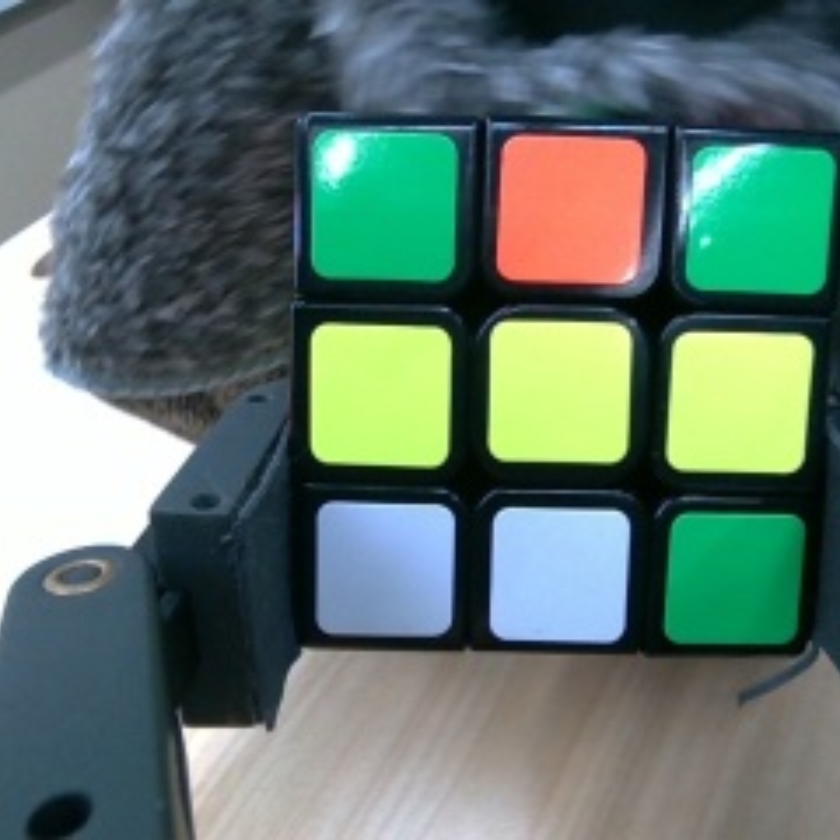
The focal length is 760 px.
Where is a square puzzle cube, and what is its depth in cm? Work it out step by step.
Pixel: (561, 309)
Opposite edges: (295, 379), (823, 392)
Size in the image = √((823 - 295)² + (392 - 379)²) = 528 px
Physical size ≈ 5.9 cm
Depth = focal length · physical size / size in the image = 760 · 5.9 / 528 = 8.5 cm
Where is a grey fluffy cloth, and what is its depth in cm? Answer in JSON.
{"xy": [169, 285], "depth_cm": 12.7}
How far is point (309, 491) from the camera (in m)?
0.087
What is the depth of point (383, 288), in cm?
8.3
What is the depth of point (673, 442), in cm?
8.5
